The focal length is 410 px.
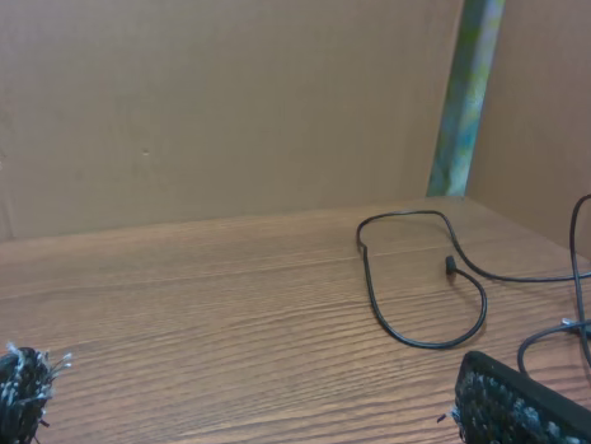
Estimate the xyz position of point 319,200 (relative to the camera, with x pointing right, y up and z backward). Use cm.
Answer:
(3.8, 3.6, -69.0)

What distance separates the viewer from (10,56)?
0.471 meters

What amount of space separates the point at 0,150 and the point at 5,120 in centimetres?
4.2

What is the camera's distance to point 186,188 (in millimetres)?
609

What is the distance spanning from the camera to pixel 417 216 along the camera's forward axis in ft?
2.203

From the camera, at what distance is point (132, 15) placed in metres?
0.499

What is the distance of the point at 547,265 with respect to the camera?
1.782 feet

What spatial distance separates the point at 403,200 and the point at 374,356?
1.344ft

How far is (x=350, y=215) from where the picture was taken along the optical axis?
0.668 m

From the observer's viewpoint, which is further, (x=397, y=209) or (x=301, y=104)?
(x=397, y=209)

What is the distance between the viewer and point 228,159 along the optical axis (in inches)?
24.08

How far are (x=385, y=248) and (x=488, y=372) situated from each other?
0.489 metres

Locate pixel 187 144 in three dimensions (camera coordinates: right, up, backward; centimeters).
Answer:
(-15.7, 11.2, -58.4)

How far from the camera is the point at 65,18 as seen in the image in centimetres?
47.5

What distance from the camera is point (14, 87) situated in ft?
1.591

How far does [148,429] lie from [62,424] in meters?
0.065

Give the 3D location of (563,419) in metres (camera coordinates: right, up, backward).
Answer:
(0.042, -0.031, -0.069)

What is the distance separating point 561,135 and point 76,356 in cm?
63.9

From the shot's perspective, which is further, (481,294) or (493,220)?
(493,220)

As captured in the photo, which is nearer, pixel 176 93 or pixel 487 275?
pixel 487 275

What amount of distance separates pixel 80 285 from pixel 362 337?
0.319 metres

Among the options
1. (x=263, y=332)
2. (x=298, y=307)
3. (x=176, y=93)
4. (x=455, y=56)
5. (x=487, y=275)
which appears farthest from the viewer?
(x=455, y=56)

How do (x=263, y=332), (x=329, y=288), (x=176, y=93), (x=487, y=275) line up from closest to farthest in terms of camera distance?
(x=263, y=332), (x=329, y=288), (x=487, y=275), (x=176, y=93)
